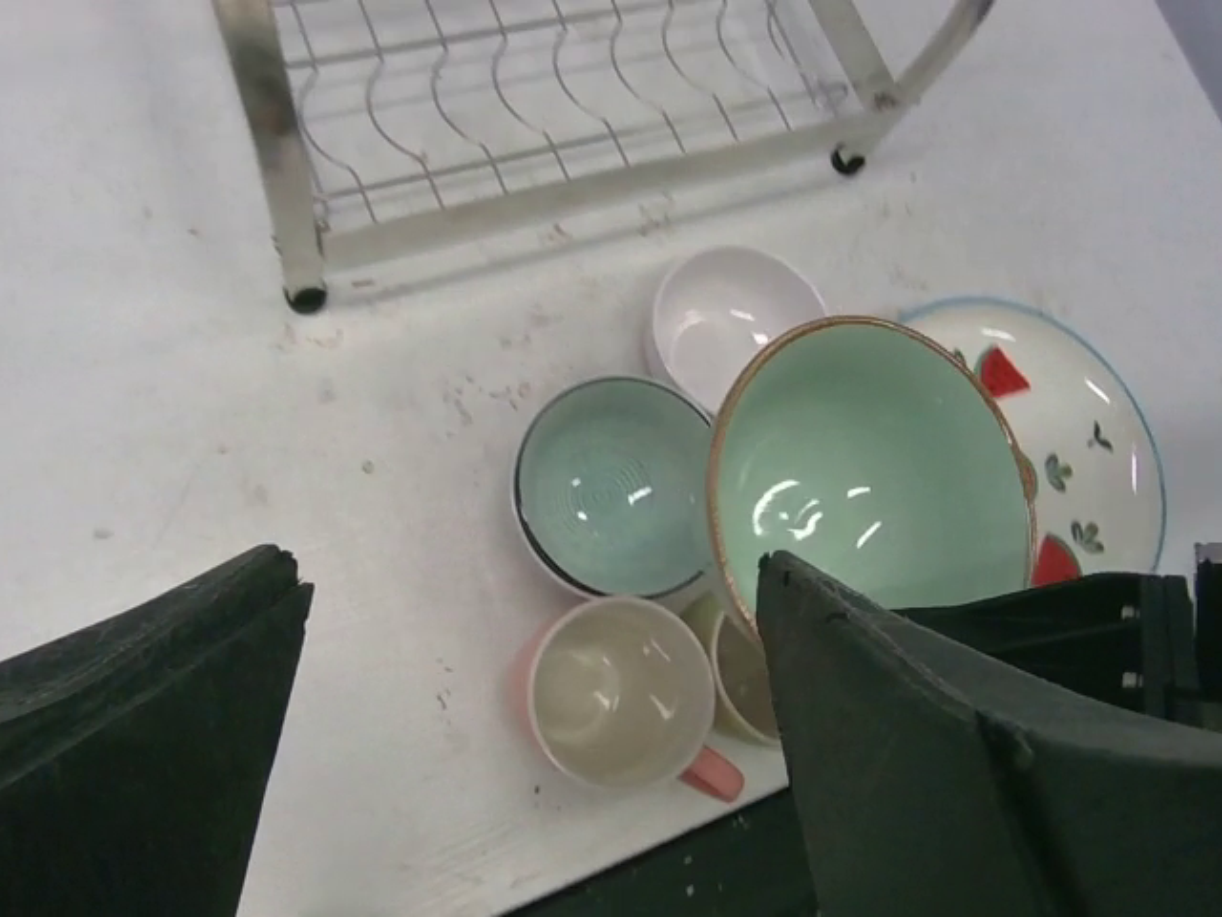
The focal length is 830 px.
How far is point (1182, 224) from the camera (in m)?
0.632
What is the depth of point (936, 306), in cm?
47.7
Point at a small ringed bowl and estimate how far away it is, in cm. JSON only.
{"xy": [619, 490], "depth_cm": 43.4}
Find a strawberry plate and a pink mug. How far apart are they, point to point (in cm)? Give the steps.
Strawberry plate: pixel (1095, 438), depth ≈ 48.7 cm
Pink mug: pixel (619, 690), depth ≈ 43.9 cm
Offset across the image ≈ 31.8 cm
Depth offset = 48.7 - 43.9 = 4.8 cm
Straight-line distance = √(offset across the image² + depth offset²) = √(31.8² + 4.8²) = 32.2 cm
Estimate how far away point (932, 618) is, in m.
0.256
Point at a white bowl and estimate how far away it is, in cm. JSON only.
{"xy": [732, 316], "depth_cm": 51.4}
